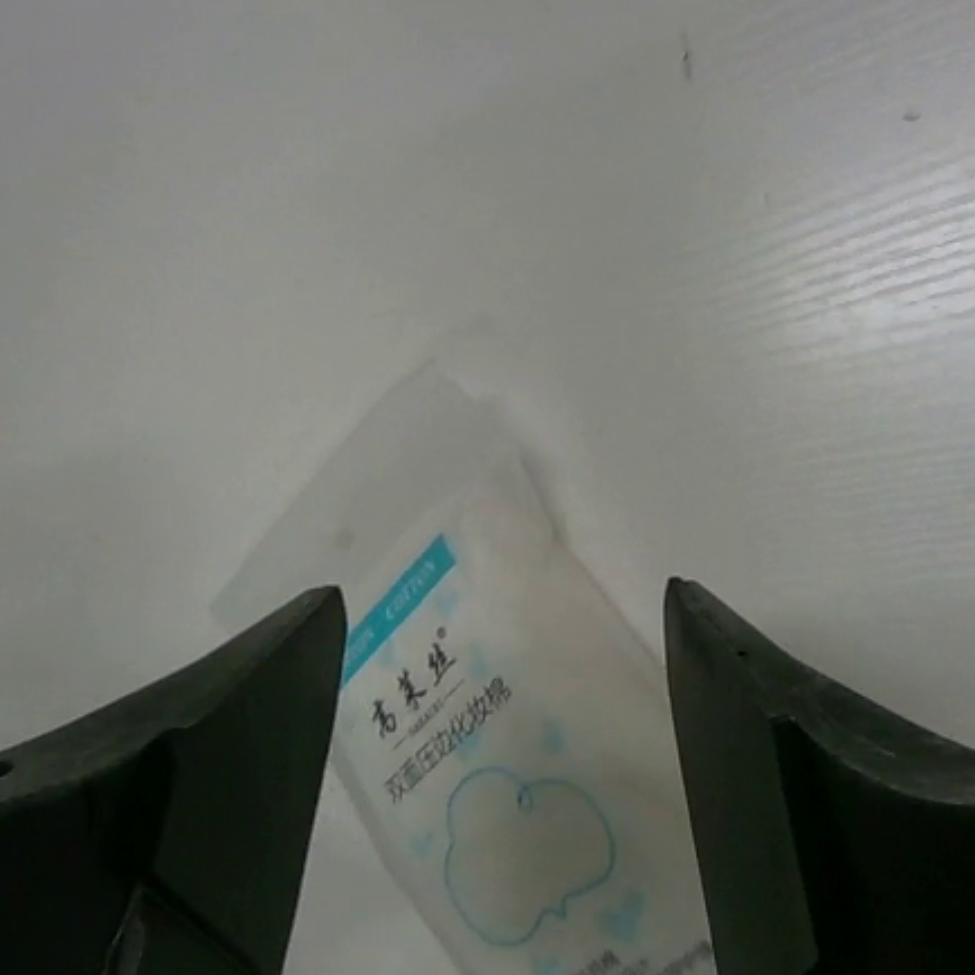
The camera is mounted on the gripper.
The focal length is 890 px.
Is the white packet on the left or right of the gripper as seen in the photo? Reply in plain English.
Relative to the gripper, the white packet is on the right.

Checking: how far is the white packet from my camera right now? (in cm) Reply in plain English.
The camera's distance to the white packet comes out to 20.2 cm.

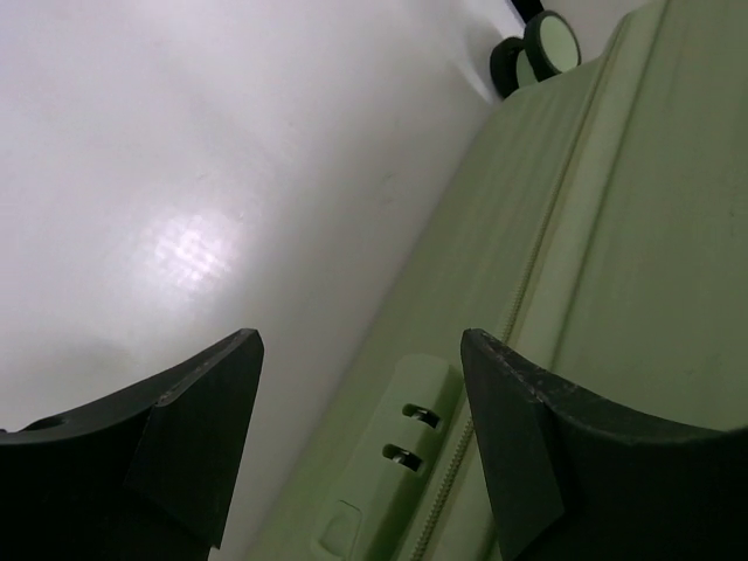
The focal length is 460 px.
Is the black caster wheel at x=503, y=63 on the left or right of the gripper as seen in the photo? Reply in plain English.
Relative to the gripper, the black caster wheel at x=503, y=63 is on the right.

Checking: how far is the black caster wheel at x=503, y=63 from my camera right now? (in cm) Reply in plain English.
The camera's distance to the black caster wheel at x=503, y=63 comes out to 34.9 cm.

